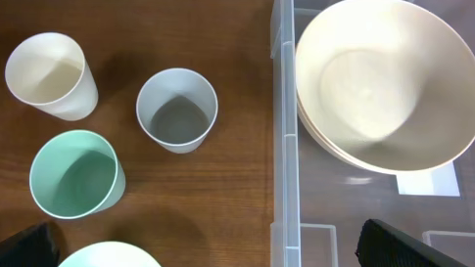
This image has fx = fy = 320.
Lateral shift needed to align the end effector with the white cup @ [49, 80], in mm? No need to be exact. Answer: left by 182 mm
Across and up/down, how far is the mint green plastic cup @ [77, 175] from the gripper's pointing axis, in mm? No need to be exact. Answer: left by 147 mm, then down by 131 mm
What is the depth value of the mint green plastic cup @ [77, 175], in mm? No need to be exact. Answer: approximately 350 mm
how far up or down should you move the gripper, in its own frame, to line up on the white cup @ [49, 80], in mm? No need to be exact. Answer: down by 39 mm
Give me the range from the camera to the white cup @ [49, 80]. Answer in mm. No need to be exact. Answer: approximately 358 mm
